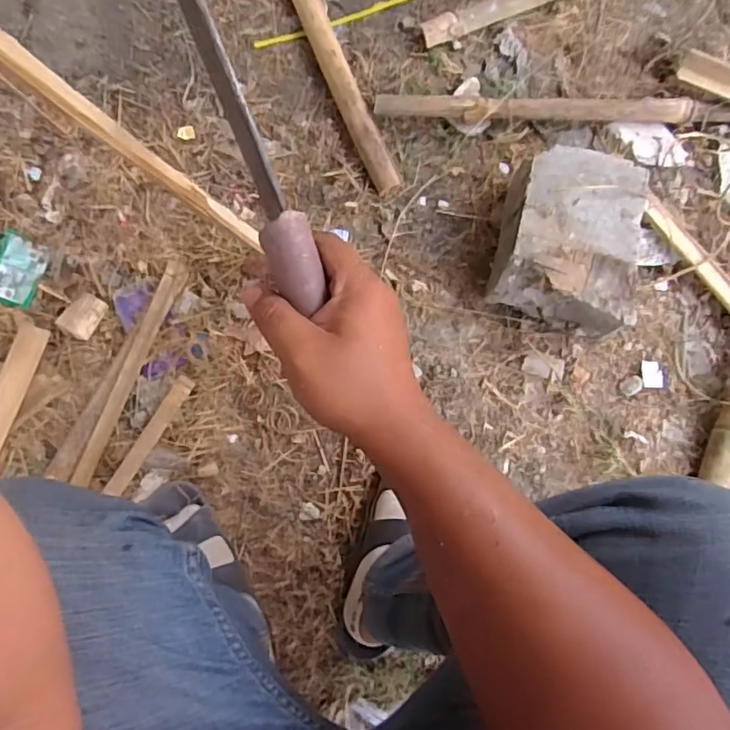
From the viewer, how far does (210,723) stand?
0.33 metres

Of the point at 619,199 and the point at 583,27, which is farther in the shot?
the point at 583,27

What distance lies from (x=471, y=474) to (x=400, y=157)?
0.59 meters

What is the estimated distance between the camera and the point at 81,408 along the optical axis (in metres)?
0.71

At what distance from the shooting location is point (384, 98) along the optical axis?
2.465 feet

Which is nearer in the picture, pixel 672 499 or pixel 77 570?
pixel 77 570

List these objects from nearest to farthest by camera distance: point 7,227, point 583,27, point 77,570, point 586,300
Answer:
1. point 77,570
2. point 586,300
3. point 7,227
4. point 583,27

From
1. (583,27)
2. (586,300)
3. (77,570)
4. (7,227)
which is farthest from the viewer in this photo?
(583,27)

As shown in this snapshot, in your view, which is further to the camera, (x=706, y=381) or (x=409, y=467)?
(x=706, y=381)

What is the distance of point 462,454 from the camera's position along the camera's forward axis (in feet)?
1.04

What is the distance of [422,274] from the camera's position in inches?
29.97

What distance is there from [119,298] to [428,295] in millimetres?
394

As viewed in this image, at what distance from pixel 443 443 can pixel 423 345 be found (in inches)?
17.20

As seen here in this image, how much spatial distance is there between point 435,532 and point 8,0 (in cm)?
86.7

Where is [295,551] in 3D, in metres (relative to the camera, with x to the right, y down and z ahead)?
(-0.087, 0.231, 0.709)

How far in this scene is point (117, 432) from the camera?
69.5cm

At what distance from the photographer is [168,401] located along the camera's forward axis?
698 mm

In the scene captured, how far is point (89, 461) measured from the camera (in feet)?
2.24

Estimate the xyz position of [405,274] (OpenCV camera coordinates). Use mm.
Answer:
(52, -117, 760)

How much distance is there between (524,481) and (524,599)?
0.46 metres

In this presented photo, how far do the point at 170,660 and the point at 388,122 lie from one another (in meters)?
0.70

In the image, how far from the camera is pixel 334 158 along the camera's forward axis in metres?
0.79

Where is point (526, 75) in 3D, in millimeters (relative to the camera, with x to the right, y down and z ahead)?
(217, -390, 800)
